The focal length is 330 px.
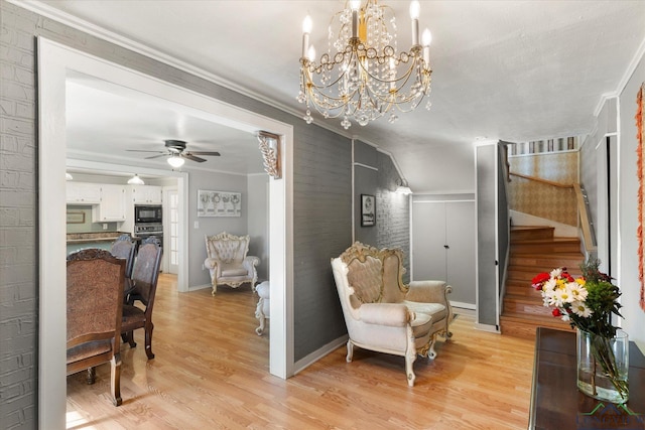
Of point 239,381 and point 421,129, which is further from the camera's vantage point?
point 421,129

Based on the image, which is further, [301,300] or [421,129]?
[421,129]

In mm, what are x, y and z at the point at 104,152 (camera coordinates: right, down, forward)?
(-3186, -912, 4879)

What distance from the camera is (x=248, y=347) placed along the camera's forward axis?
3518mm

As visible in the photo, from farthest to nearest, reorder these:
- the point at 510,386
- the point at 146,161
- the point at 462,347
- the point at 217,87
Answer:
1. the point at 146,161
2. the point at 462,347
3. the point at 510,386
4. the point at 217,87

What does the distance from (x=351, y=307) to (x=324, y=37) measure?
7.30ft

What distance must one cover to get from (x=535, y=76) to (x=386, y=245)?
123 inches

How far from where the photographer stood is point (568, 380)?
133cm

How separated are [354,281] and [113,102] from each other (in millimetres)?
2609

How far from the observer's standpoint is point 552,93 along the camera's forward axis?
8.39 feet

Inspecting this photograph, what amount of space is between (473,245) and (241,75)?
480 cm

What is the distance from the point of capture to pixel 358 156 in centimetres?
401

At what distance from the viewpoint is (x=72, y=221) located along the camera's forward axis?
692cm

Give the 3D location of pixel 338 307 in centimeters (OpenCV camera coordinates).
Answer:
(17, 101, 363)

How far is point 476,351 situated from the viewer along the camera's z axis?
11.3 feet

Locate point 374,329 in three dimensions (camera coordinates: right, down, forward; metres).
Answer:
(0.46, 1.02, 2.98)

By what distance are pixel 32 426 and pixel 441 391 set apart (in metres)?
2.56

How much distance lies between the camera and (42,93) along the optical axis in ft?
4.77

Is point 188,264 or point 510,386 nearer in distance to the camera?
point 510,386

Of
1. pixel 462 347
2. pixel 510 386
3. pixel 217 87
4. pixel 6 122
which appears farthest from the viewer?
pixel 462 347

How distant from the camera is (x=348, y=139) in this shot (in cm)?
383

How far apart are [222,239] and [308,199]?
12.7 ft

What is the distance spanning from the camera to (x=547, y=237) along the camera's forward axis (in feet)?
17.6
